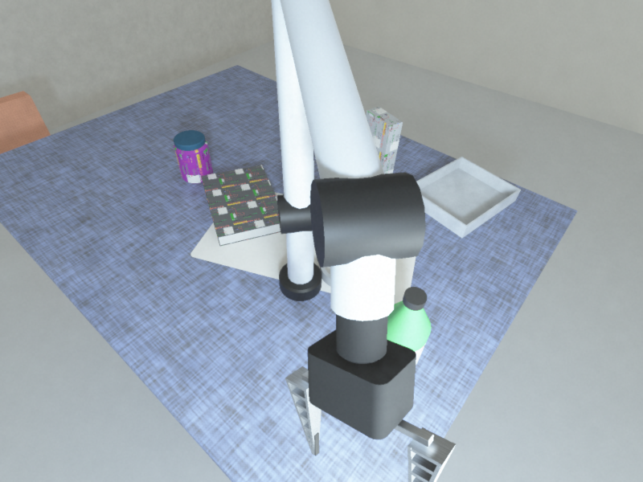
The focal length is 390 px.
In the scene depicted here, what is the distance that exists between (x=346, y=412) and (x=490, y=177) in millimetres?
886

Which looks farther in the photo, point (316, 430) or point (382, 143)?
point (382, 143)

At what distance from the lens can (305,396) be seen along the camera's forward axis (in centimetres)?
36.8

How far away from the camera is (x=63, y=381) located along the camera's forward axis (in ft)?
4.837

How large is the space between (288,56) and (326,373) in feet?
1.306

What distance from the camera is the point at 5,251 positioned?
1.910 meters

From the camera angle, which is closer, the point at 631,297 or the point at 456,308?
the point at 456,308

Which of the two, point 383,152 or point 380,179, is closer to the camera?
point 380,179

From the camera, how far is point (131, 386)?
4.817 feet

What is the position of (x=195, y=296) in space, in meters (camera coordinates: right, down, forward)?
(-0.245, 0.107, 0.767)

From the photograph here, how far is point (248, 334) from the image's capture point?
28.05 inches

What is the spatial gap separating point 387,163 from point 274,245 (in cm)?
36.5

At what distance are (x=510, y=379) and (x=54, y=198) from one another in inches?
64.39

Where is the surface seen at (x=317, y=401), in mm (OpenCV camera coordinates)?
(-4, 134, 330)

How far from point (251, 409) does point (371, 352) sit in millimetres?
395

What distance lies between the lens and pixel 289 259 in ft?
2.342

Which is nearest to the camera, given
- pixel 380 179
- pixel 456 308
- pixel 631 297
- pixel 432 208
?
pixel 380 179

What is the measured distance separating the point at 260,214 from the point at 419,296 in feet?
1.586

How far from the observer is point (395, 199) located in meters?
0.265

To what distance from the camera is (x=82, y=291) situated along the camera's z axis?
766 mm

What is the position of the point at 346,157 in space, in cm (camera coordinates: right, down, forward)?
(1.9, -6.1, 28.9)

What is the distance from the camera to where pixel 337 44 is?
35.5cm

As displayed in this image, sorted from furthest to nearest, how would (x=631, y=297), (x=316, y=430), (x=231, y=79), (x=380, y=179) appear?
(x=631, y=297) → (x=231, y=79) → (x=316, y=430) → (x=380, y=179)
